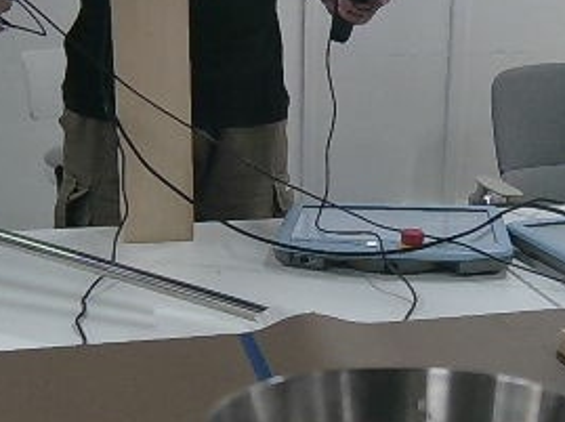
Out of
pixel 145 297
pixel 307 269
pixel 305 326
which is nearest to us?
pixel 305 326

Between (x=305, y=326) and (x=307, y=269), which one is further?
(x=307, y=269)

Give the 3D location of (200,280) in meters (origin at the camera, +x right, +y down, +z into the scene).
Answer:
(-0.097, 0.083, 1.167)

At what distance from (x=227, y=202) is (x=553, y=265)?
65.9 cm

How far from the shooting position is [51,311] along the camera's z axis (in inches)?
41.69

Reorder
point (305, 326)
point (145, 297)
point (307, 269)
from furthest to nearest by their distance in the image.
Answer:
point (307, 269) > point (145, 297) > point (305, 326)

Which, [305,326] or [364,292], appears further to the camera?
[364,292]

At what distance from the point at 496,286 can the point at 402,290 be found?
0.116m

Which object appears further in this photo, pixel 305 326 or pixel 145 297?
pixel 145 297

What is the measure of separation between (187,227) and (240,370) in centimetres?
67.3

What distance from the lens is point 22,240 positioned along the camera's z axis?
1.095 meters

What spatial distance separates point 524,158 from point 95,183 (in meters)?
1.170

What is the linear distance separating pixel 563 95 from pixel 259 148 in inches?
39.76

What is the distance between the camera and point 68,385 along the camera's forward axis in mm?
635

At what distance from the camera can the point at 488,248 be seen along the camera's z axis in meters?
1.198

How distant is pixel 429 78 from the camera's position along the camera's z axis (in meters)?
2.774

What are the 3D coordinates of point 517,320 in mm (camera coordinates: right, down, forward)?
(182, 85, 749)

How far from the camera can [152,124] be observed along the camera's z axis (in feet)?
4.210

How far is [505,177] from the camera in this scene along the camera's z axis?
2.355 m

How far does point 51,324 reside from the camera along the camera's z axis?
3.339 feet

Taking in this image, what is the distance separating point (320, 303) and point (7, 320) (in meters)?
0.335

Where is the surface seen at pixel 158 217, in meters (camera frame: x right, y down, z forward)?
(-0.164, 0.009, 1.303)

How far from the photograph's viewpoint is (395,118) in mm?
2782
